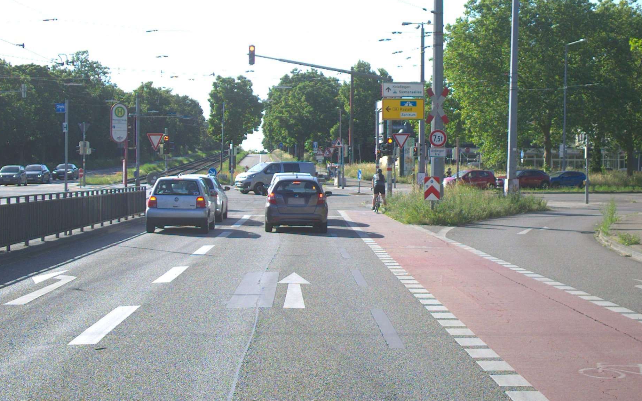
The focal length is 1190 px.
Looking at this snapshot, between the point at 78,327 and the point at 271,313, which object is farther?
the point at 271,313

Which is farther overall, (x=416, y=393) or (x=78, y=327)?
(x=78, y=327)

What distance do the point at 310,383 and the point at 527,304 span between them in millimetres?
6430

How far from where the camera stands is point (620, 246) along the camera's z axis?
28.5 m

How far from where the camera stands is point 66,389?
8.55 meters

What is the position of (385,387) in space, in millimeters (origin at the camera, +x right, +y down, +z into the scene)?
(481, 1393, 8922)

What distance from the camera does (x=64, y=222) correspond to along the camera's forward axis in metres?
24.9

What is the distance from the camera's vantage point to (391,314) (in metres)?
13.4

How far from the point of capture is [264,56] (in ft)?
171

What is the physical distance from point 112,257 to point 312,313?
8688 millimetres

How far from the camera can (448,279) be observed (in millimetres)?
18069

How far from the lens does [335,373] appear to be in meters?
9.48

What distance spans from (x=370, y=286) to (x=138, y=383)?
8.46 metres

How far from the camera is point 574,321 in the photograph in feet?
42.8

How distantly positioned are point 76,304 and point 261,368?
508 cm

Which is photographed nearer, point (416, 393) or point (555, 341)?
point (416, 393)

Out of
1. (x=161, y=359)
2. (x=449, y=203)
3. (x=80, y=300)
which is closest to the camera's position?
(x=161, y=359)

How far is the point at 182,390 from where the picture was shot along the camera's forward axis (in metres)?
8.54

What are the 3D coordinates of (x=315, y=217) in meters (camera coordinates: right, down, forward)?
(-0.14, 0.43, 31.41)

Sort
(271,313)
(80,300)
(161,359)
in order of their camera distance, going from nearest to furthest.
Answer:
(161,359) → (271,313) → (80,300)

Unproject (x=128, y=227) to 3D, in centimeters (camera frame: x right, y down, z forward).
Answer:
(-502, 71, 3112)

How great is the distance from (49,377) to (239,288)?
7303mm

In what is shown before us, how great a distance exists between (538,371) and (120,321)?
15.4 feet
